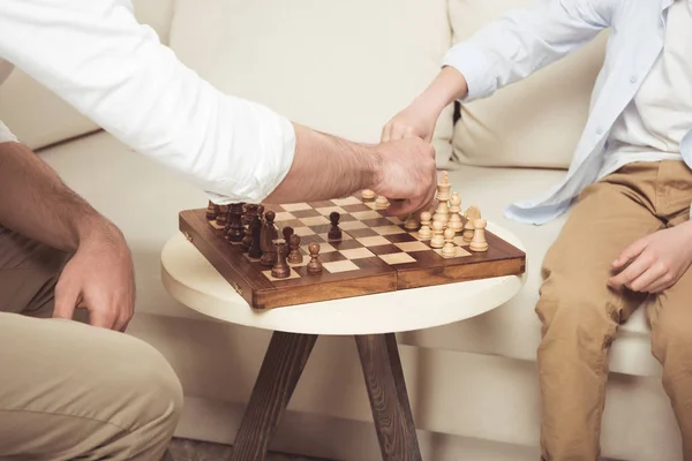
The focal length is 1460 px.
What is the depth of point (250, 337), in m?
2.506
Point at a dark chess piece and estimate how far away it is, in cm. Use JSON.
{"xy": [255, 237], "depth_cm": 201.4}
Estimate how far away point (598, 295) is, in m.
2.180
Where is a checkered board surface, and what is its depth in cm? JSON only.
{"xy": [346, 256], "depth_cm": 200.7}
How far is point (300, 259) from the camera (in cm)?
197.8
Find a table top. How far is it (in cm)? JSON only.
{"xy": [338, 312], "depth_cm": 189.8}
